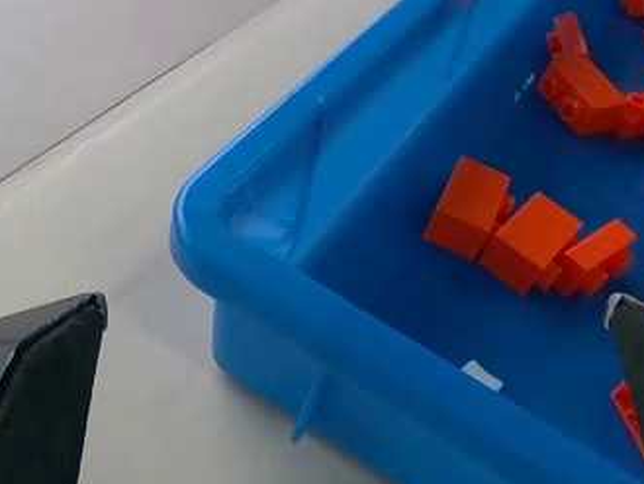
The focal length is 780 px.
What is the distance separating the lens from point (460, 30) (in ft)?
0.90

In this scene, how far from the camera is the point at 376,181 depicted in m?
0.26

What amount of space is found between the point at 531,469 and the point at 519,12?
25.6cm

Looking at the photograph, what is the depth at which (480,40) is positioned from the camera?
305 mm

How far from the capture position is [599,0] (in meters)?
0.37

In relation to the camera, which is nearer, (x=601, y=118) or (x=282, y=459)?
(x=282, y=459)

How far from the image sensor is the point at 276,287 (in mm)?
151

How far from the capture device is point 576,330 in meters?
0.23

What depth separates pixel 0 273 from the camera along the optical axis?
0.687 feet

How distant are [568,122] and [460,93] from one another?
4.2 cm

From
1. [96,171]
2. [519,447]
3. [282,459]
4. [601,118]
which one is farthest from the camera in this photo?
[601,118]

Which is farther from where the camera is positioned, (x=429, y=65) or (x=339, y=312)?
(x=429, y=65)

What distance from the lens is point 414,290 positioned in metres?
0.23

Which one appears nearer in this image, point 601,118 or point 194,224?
point 194,224

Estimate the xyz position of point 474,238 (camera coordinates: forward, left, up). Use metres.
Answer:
(0.234, -0.046, 0.001)

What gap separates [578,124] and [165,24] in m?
0.16

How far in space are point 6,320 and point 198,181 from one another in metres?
0.08

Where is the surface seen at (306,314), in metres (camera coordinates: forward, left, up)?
(0.148, 0.003, -0.014)

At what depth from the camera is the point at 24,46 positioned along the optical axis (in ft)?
0.88

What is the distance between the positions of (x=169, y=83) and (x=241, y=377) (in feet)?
0.40

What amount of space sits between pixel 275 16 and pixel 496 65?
0.298 feet

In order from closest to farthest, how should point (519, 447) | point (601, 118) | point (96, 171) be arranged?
point (519, 447) → point (96, 171) → point (601, 118)

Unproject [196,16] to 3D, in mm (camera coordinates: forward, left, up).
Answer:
(301, 49, 87)
